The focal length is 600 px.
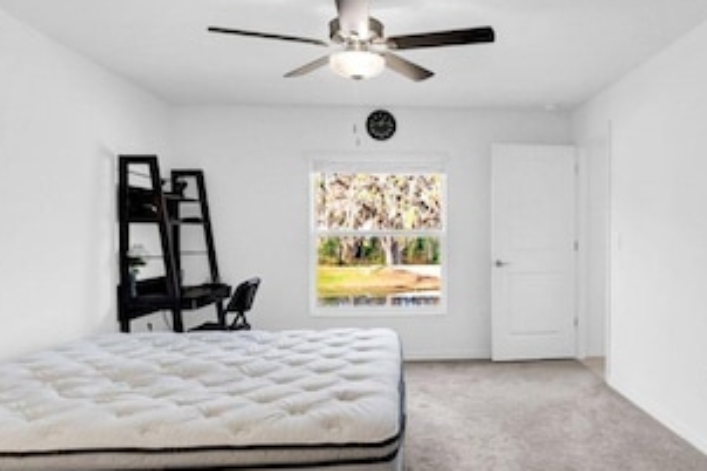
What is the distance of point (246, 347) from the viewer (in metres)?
3.16

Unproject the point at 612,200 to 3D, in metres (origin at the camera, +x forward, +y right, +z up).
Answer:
(4.39, 2.03, 0.27)

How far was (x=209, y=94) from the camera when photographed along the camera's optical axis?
518 cm

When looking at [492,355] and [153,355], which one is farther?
[492,355]

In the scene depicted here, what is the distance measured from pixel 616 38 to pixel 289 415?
9.43ft

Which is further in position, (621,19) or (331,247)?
(331,247)

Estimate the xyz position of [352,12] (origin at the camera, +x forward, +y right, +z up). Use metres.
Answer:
(2.62, 0.02, 0.96)

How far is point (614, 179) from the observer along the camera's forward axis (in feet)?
14.3

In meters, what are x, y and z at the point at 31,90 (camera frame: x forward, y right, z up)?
(3.65, -1.76, 0.81)

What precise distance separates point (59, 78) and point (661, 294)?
3.97 m

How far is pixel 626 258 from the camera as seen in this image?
414cm

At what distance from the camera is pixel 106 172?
14.6ft

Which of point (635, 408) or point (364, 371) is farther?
point (635, 408)

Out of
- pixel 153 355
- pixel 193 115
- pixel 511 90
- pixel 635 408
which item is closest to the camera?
pixel 153 355

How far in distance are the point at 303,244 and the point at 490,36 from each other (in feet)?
11.1

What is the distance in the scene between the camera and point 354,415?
1.97 meters

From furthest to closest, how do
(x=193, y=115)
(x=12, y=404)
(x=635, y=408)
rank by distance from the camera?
(x=193, y=115), (x=635, y=408), (x=12, y=404)

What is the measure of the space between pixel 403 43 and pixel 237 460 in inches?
71.4

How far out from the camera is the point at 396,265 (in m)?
5.68

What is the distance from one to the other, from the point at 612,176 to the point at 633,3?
1781 millimetres

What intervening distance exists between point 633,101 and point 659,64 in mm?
424

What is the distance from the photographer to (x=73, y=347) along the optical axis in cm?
337

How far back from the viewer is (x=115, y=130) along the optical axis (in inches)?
181
